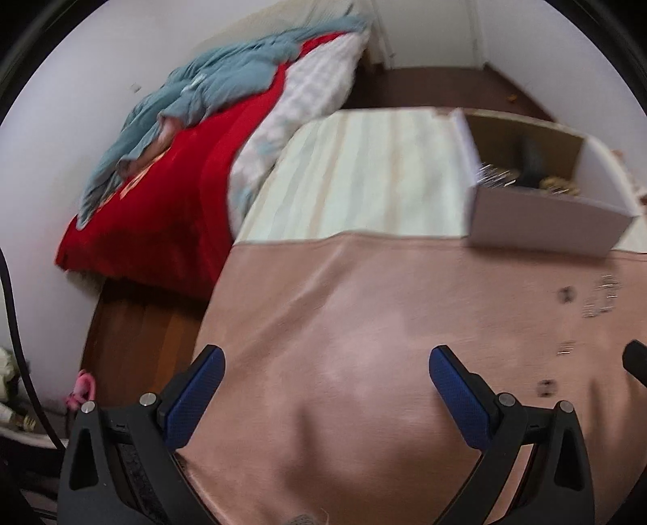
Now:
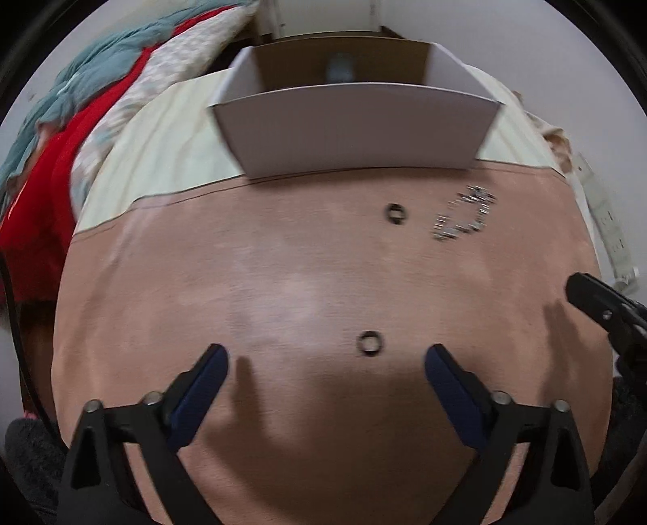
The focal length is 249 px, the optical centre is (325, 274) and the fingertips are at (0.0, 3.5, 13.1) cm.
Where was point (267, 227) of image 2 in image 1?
[487, 291]
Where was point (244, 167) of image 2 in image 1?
[470, 234]
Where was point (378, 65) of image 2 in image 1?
[549, 149]
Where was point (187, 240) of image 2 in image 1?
[412, 285]
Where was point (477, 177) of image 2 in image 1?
[609, 266]
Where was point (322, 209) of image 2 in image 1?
[522, 282]
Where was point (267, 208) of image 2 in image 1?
[485, 273]
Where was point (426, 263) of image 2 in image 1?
[579, 334]
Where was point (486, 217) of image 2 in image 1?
[613, 300]
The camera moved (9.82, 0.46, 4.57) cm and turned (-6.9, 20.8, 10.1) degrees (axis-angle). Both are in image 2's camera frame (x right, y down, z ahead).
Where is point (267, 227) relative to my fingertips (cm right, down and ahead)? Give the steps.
Same point in image 1: (487, 291)
Lens distortion: too large to triangulate
Depth ≈ 15.7 cm
Right of the camera = (x − centre x) × depth ÷ focal length = (267 − 325) × 15.7 ÷ 249 = -3.7 cm
Down from the camera = (y − centre y) × depth ÷ focal length = (227 − 274) × 15.7 ÷ 249 = -3.0 cm
Offset = (right, down, depth) − fingertips = (-3.7, -3.0, 15.7) − (0.0, 3.5, 13.1) = (-3.7, -6.5, 2.6) cm
If I closed now, would that point be between the fingertips? no
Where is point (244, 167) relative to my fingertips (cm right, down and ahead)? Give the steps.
Same point in image 1: (470, 234)
Lens distortion: too large to triangulate
Depth ≈ 15.9 cm
Right of the camera ≈ -5.8 cm
Down from the camera ≈ -7.6 cm
Offset = (right, down, depth) − fingertips = (-5.8, -7.6, 15.9) − (0.0, 3.5, 13.1) = (-5.8, -11.1, 2.8) cm
If I closed now, would that point be between the fingertips? no
